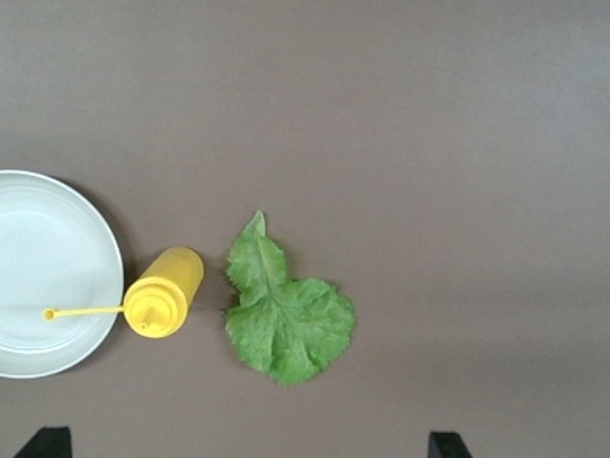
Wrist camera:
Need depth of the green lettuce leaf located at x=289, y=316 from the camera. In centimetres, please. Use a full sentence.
The distance between the lens and the green lettuce leaf located at x=289, y=316 is 58.9 cm.

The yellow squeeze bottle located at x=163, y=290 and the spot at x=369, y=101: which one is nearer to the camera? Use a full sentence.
From the camera's viewpoint, the closer of the yellow squeeze bottle located at x=163, y=290 and the spot at x=369, y=101 is the yellow squeeze bottle located at x=163, y=290.

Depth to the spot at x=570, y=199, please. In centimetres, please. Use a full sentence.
The distance from the camera to the spot at x=570, y=199 is 60.2 cm.

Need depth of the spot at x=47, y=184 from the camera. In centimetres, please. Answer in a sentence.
The distance between the camera and the spot at x=47, y=184 comes out to 55.4 cm.

